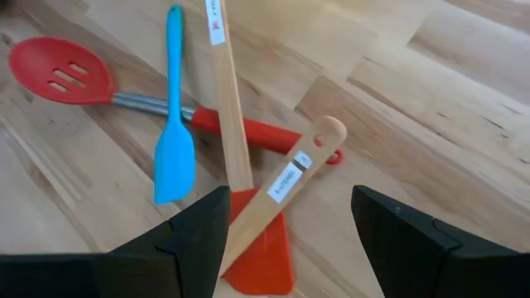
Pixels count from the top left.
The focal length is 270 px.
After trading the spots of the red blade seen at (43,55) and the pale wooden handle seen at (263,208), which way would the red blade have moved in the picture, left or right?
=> right
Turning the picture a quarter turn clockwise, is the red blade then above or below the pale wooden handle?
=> above
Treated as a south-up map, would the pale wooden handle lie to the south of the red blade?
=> no
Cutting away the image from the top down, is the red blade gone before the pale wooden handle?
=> yes
